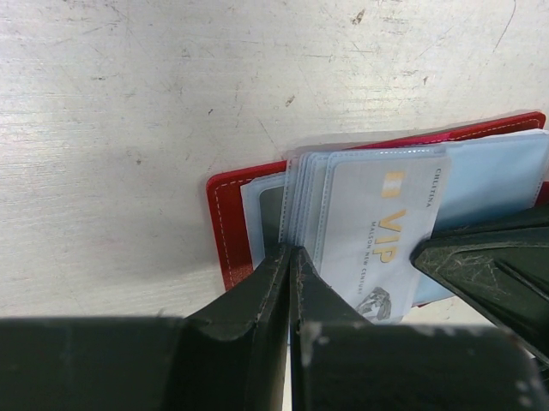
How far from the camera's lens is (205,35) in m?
0.11

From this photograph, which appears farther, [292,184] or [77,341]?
[292,184]

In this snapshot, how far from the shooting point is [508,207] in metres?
0.17

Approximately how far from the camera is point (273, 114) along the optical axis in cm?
12.5

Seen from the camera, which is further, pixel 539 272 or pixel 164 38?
pixel 539 272

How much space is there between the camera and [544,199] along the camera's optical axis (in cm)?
18.7

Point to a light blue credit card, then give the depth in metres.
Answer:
(378, 231), 0.154 metres

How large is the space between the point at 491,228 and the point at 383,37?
98 millimetres

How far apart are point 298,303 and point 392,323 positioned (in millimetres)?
123

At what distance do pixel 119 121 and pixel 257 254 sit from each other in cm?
7.2

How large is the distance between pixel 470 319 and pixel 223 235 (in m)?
0.21

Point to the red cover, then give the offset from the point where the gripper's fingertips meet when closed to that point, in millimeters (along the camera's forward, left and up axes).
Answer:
(228, 224), offset (-8, 23, 12)

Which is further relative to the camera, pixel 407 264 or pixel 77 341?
pixel 407 264

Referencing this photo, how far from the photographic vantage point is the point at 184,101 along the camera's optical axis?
11.4 cm

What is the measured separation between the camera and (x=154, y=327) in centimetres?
3.3

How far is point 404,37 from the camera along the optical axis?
125 millimetres

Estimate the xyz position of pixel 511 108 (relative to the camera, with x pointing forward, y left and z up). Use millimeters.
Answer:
(158, -107, 44)

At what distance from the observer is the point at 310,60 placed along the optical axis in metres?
0.12

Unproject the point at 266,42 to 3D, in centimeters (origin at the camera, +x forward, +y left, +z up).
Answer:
(11.2, 0.2, 4.9)
